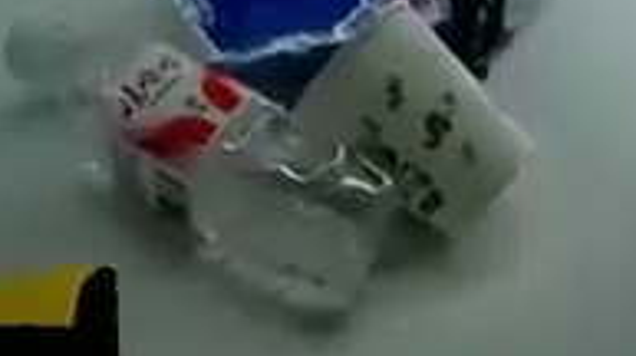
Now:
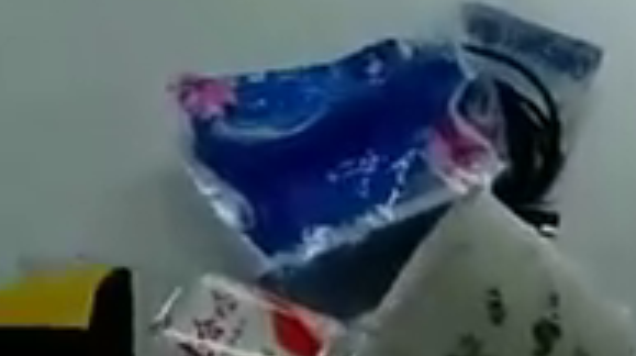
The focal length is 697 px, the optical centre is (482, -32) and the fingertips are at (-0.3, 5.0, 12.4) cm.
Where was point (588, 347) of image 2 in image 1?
[477, 149]
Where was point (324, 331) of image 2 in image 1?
[245, 94]
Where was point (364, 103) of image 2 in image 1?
out of view
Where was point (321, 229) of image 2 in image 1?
[269, 38]
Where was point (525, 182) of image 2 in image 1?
[463, 36]
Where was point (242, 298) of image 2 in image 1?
[184, 63]
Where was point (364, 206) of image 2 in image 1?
[311, 28]
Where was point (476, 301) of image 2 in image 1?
[378, 87]
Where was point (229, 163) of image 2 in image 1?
out of view
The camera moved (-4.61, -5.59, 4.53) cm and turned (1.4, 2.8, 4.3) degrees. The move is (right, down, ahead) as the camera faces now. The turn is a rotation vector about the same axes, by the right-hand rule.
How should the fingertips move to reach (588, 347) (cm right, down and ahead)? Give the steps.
In image 1: (477, 149)
Lens distortion: too large to triangulate
Depth: about 21.5 cm
Right of the camera: about 3.7 cm
Down from the camera: about 13.2 cm
Offset = (right, down, depth) - fingertips = (3.7, 13.2, 21.5) - (-0.3, 5.0, 12.4) = (4.0, 8.2, 9.1) cm
Between the fingers? no
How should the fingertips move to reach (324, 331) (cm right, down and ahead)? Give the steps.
In image 1: (245, 94)
Lens distortion: too large to triangulate
Depth: about 19.7 cm
Right of the camera: about -5.0 cm
Down from the camera: about 11.6 cm
Offset = (right, down, depth) - fingertips = (-5.0, 11.6, 19.7) - (-0.3, 5.0, 12.4) = (-4.7, 6.6, 7.3) cm
Between the fingers? no
